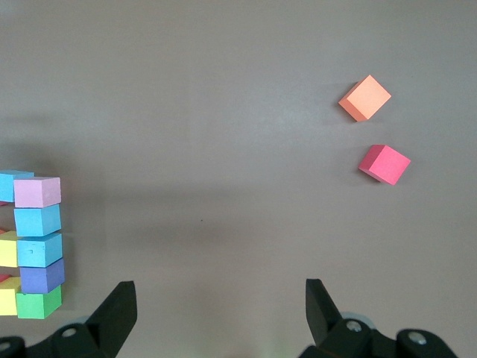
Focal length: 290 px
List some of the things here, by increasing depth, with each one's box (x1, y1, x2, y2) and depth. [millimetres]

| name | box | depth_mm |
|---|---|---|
| orange cube | [338, 75, 391, 122] | 551 |
| pink cube | [358, 145, 411, 185] | 569 |
| pink cube | [13, 177, 61, 208] | 600 |
| blue cube | [0, 170, 34, 203] | 601 |
| blue cube | [14, 204, 61, 236] | 613 |
| yellow cube | [0, 231, 19, 268] | 622 |
| blue cube | [16, 233, 63, 268] | 623 |
| purple cube | [20, 259, 65, 294] | 631 |
| green cube | [16, 286, 62, 319] | 638 |

